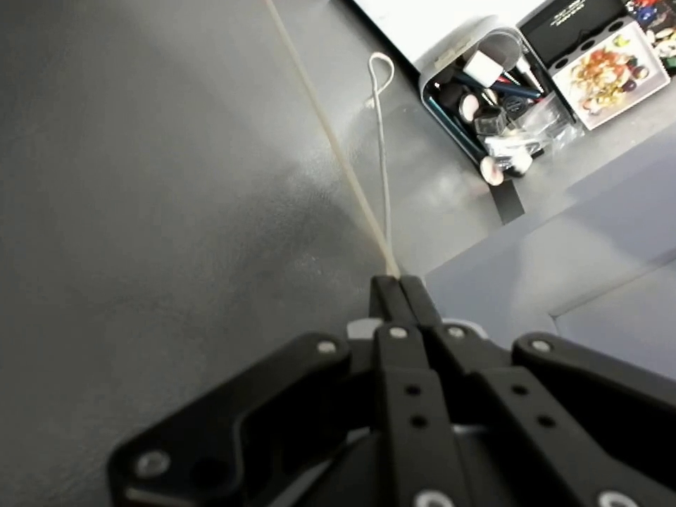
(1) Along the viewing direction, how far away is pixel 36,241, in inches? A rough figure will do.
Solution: 7
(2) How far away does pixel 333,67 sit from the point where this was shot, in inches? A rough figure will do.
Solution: 22
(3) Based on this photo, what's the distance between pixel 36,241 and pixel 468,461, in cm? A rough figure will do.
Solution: 15
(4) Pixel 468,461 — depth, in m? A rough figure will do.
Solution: 0.09
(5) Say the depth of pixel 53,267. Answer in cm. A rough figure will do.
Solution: 17
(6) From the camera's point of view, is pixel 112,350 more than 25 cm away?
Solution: no
